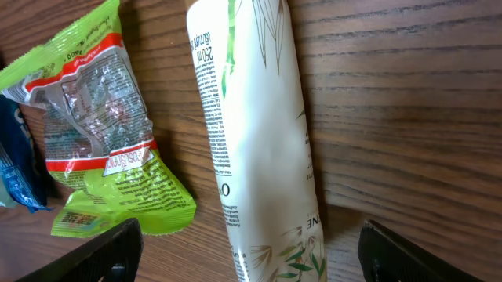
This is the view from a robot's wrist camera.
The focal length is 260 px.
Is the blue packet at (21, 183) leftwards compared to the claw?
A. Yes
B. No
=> A
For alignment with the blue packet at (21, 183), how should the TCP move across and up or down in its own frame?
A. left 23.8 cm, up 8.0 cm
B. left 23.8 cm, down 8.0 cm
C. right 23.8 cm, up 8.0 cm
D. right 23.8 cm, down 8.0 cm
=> B
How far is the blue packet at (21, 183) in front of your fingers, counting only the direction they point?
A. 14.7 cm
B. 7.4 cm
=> A
